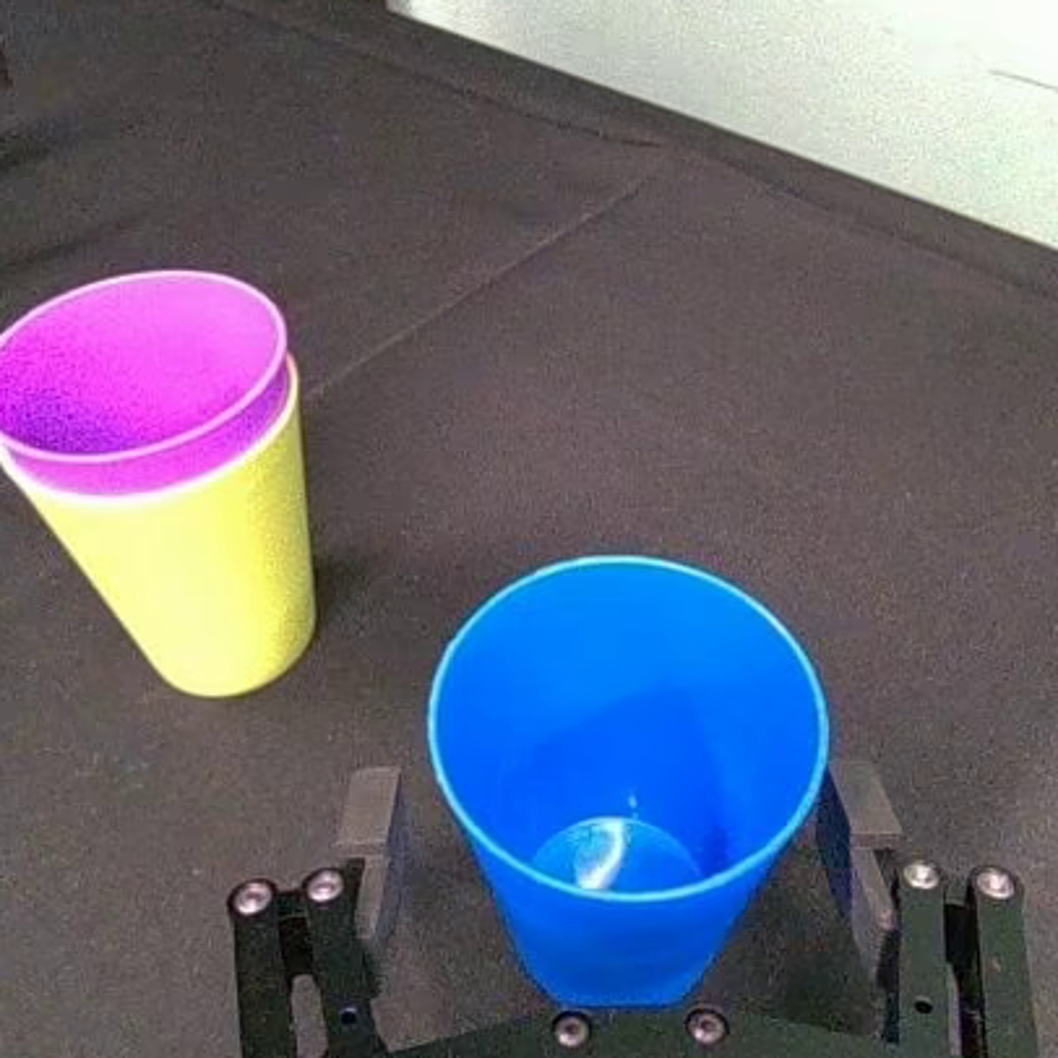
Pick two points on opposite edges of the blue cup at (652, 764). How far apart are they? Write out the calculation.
Actual size ≈ 6.0 cm
Endpoints: (473, 848), (820, 686)
Size in pixels = sqrt((820 - 473)^2 + (848 - 686)^2) = 383 px
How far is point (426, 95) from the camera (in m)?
0.519
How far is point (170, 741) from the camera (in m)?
0.255
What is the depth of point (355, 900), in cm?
13.7
